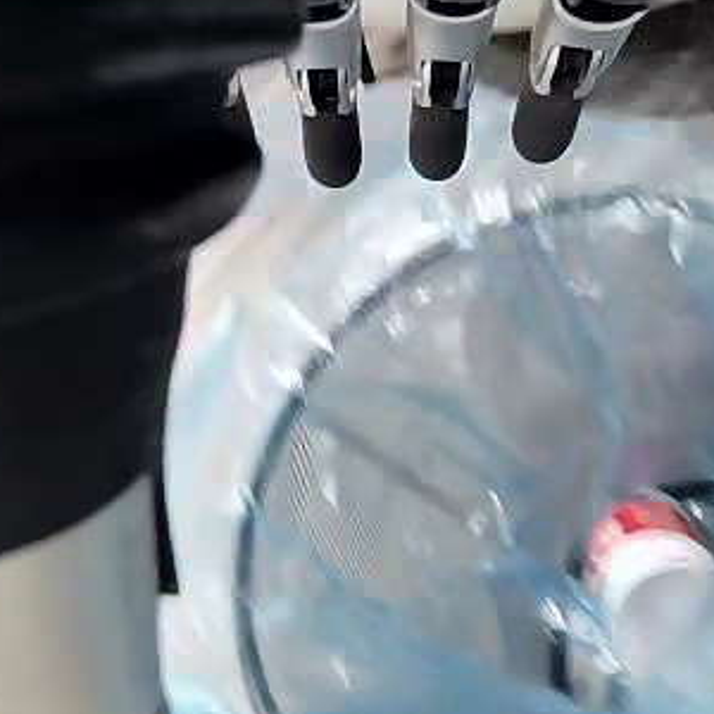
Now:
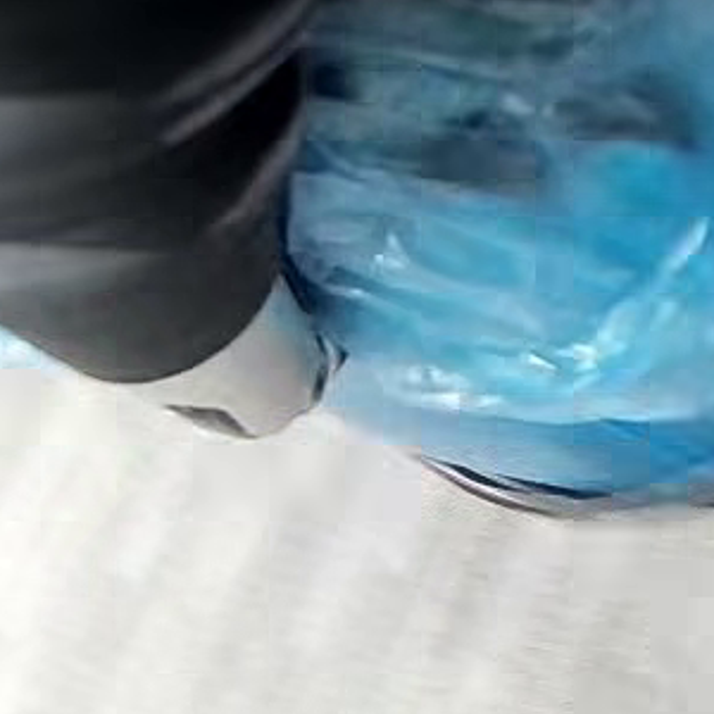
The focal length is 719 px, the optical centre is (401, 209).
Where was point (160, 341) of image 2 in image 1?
on the gripper
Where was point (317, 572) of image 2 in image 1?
out of view
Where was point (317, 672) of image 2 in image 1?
out of view
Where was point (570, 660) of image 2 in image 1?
out of view
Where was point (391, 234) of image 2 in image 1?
out of view
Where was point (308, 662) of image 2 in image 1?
out of view
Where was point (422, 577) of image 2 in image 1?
out of view
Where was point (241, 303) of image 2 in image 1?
on the gripper
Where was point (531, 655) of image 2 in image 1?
out of view
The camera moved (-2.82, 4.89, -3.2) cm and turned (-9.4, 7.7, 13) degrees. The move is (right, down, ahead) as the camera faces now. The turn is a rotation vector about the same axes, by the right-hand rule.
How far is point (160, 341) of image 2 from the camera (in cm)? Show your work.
Same point in image 1: it moves with the camera, so can't triangulate
Depth ≈ 7.6 cm
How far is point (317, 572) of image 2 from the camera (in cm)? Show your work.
Same point in image 1: out of view, so can't triangulate
Depth ≈ 52.2 cm
